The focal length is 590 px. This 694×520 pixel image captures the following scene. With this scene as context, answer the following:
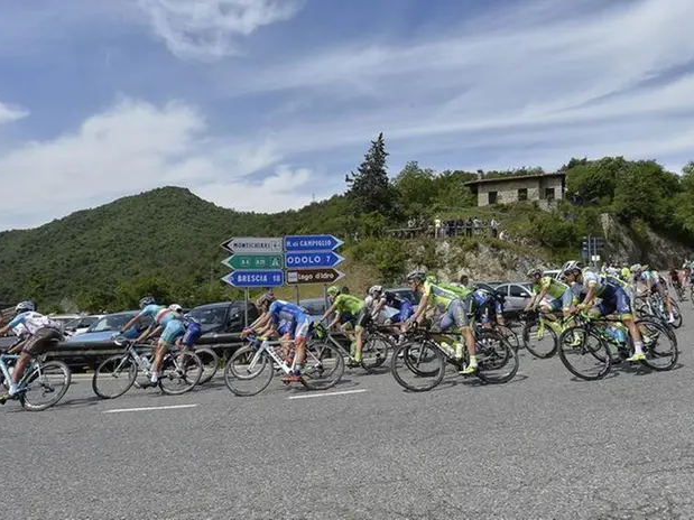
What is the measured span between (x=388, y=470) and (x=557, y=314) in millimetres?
7540

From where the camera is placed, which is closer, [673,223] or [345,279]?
[345,279]

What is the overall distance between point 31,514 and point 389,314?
805 cm

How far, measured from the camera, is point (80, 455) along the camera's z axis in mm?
6618

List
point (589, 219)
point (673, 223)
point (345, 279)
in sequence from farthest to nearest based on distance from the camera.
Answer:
point (673, 223) > point (589, 219) > point (345, 279)

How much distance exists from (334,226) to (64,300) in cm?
3934

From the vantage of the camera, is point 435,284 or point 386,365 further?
point 386,365

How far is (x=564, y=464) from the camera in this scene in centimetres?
490

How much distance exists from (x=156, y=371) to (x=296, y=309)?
108 inches

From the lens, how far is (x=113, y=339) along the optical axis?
1324 centimetres

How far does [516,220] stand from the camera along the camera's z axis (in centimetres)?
4789

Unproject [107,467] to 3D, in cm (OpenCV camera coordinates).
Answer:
(-238, 207, 601)

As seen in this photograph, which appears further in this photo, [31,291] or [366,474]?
[31,291]

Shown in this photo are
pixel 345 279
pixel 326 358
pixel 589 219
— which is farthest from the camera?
pixel 589 219

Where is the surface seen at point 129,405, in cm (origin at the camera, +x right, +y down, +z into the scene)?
(-351, 235, 975)

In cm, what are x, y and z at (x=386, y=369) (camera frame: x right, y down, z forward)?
(78, 215, 1150)

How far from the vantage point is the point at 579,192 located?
6453 centimetres

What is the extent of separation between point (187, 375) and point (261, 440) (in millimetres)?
4510

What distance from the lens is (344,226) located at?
5019 cm

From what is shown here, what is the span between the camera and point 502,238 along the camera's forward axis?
44.0m

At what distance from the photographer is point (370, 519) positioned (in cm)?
413

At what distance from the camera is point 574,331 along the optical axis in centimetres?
871

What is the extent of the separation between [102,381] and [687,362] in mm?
10424
